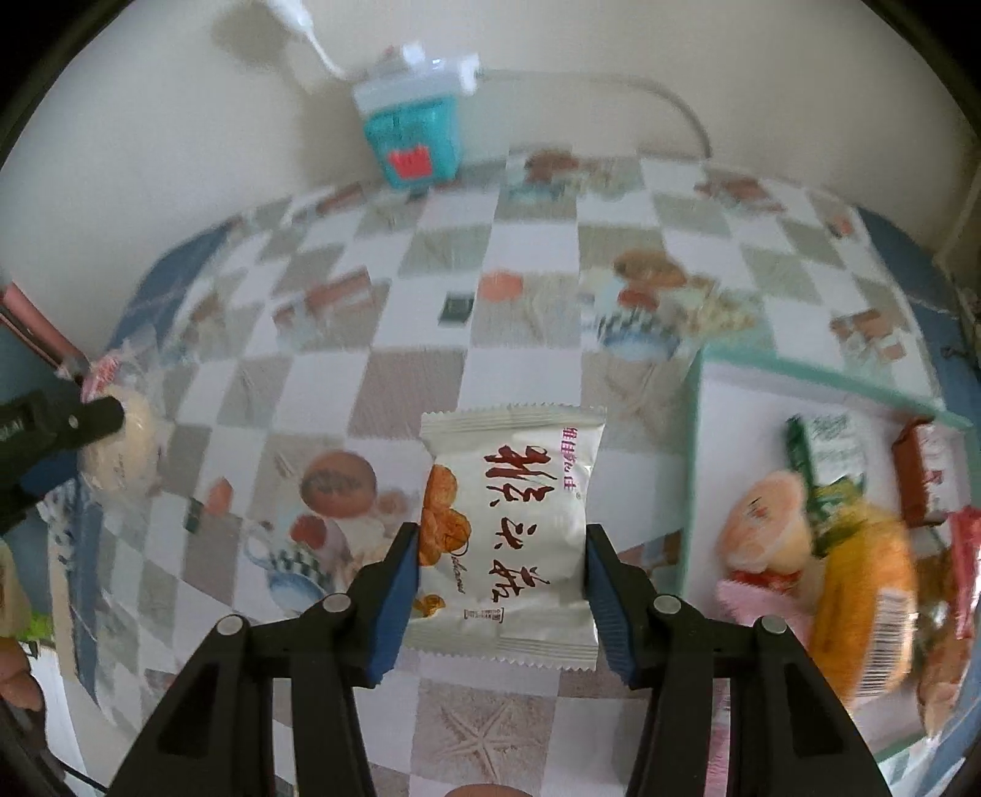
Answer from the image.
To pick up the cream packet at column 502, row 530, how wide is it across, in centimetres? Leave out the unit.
5.0

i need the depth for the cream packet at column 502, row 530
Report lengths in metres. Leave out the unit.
0.108

